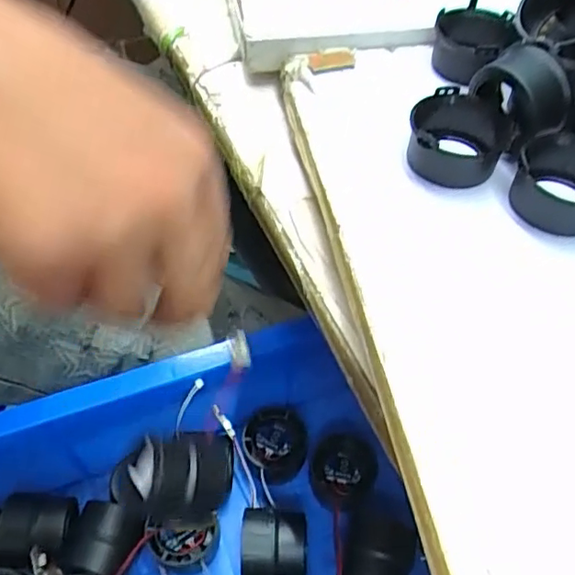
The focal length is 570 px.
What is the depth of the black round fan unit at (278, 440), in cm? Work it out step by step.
Edges: (274, 405), (274, 484)
Physical span ~ 6.7 cm
Span in the image = 484 - 405 = 79 px
Depth = focal length * physical span / span in the image = 570 * 6.7 / 79 = 48.3 cm
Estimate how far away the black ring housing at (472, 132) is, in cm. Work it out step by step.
Edges: (409, 137), (511, 137)
Physical span ~ 5.5 cm
Span in the image = 511 - 409 = 102 px
Depth = focal length * physical span / span in the image = 570 * 5.5 / 102 = 30.7 cm
